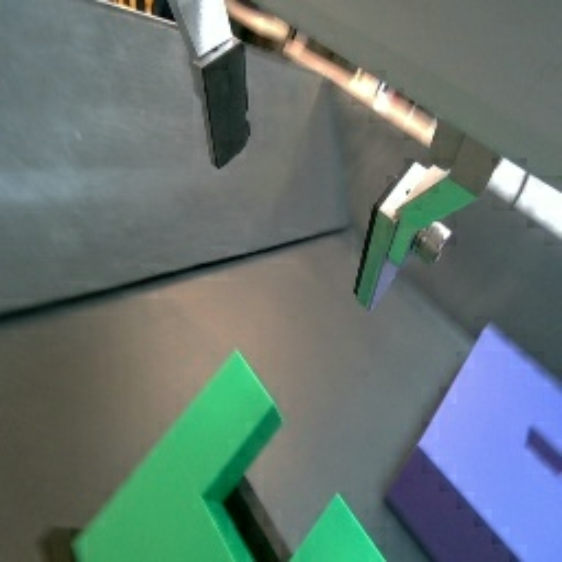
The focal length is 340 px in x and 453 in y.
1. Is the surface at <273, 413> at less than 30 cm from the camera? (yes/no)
yes
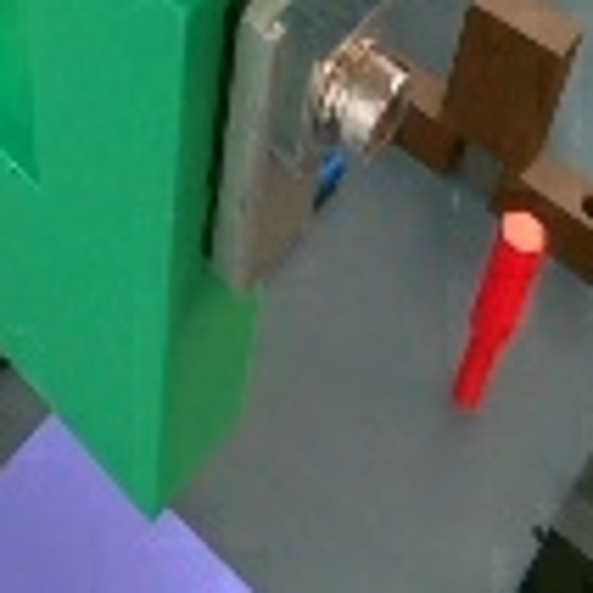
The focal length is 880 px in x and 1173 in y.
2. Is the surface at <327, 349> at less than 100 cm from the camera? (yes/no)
yes
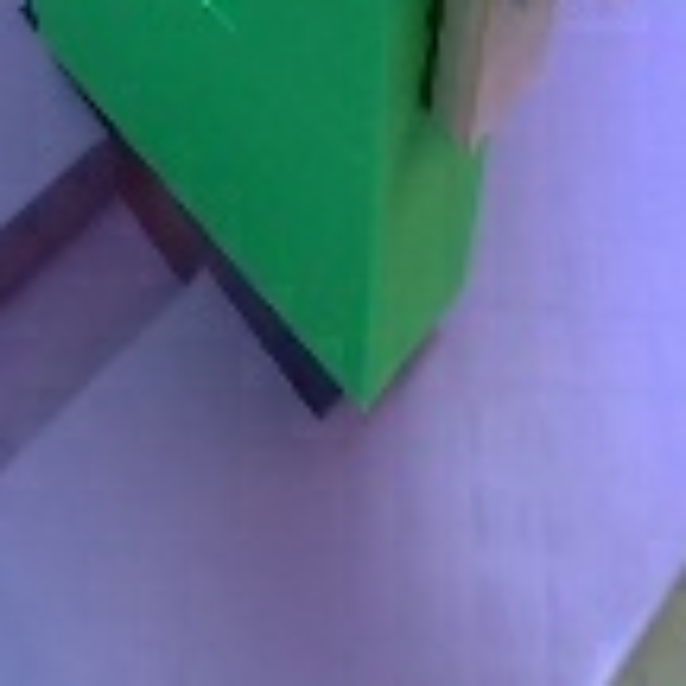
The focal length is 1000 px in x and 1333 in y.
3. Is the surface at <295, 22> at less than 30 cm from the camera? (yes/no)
yes
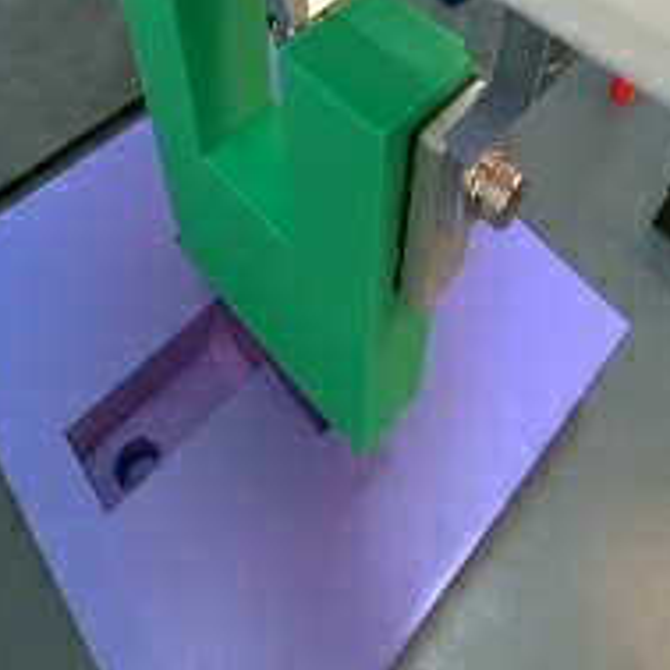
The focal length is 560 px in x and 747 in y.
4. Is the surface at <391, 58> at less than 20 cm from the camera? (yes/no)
yes
